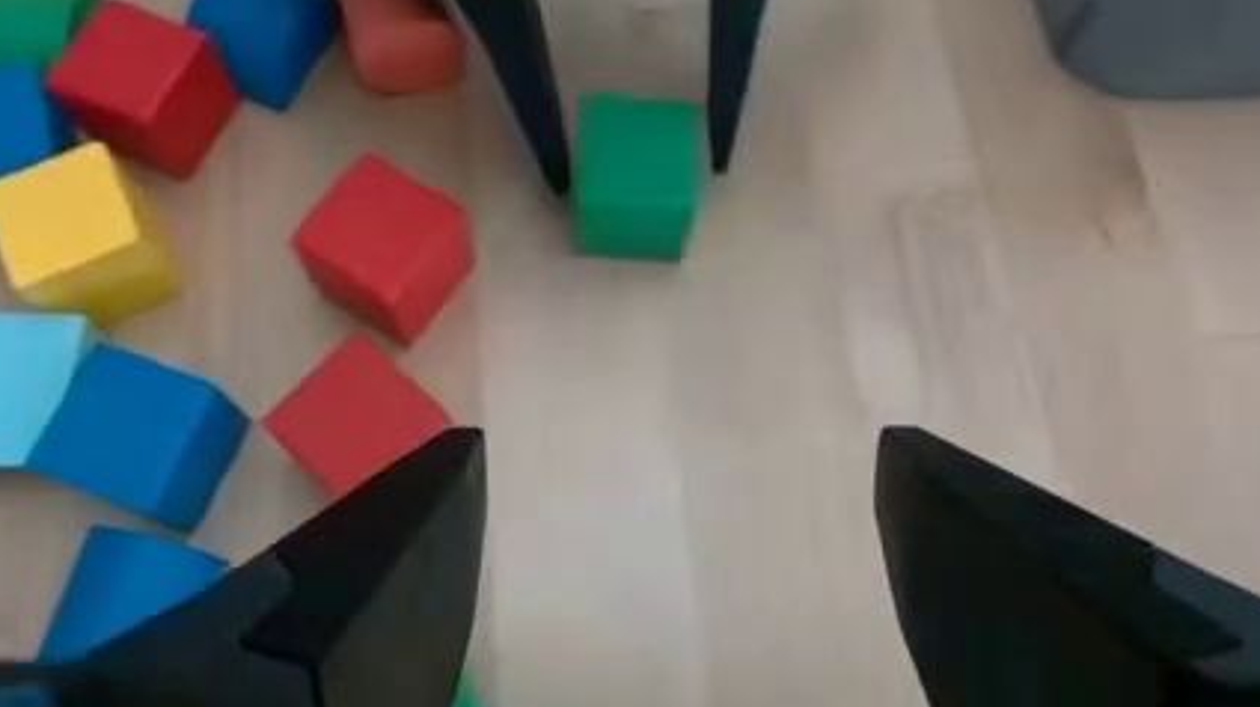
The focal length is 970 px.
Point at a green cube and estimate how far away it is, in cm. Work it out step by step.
Position in the image: (640, 135)
Edge pixels: (634, 258), (645, 98)
Span in the image = sqrt((645 - 634)^2 + (258 - 98)^2) = 160 px
True span: about 4.0 cm
Distance from the camera = focal length * true span / span in the image = 970 * 4.0 / 160 = 24.2 cm
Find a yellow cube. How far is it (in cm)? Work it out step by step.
Position in the image: (72, 224)
Edge pixels: (48, 162), (112, 322)
Span in the image = sqrt((112 - 48)^2 + (322 - 162)^2) = 172 px
True span: about 4.1 cm
Distance from the camera = focal length * true span / span in the image = 970 * 4.1 / 172 = 23.1 cm
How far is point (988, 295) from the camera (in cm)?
25.4
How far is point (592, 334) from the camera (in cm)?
24.6
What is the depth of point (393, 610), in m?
0.072
